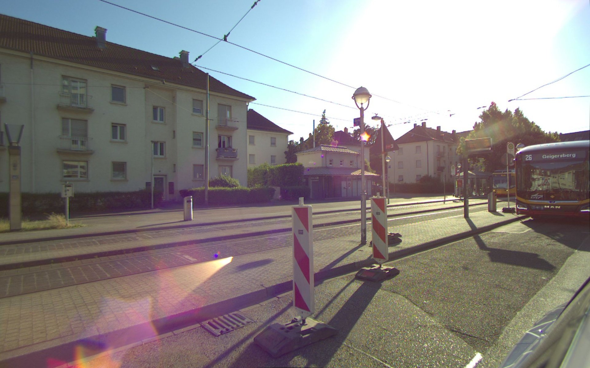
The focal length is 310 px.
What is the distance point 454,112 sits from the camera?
54.6ft

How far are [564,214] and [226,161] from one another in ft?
81.2

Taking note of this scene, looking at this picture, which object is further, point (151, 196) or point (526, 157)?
point (151, 196)

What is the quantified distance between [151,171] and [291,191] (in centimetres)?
1302

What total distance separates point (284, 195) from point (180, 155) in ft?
33.5

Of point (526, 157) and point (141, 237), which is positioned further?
point (526, 157)

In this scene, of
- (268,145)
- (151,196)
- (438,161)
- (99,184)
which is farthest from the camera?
(438,161)

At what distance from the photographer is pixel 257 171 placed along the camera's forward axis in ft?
118

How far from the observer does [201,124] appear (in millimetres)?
28075

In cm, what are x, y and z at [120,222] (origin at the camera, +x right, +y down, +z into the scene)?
(-759, 181, 1360)

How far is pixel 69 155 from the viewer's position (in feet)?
70.7

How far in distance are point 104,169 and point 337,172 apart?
2203cm

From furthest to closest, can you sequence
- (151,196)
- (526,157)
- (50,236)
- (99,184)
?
(99,184) > (151,196) > (526,157) > (50,236)

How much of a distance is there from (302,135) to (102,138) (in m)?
29.4

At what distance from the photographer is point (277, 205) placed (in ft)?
74.7

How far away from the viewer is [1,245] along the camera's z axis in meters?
8.60

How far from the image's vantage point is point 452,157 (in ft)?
219

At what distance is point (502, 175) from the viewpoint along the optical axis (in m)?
37.1

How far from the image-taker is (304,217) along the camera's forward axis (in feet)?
48.3

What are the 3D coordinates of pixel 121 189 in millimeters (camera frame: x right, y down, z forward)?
(-13149, 700, 23662)

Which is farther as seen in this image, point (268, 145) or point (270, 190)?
point (268, 145)

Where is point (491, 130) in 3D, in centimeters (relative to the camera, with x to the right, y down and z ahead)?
(3218, -782, 4906)

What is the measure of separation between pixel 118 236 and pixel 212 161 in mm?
19211
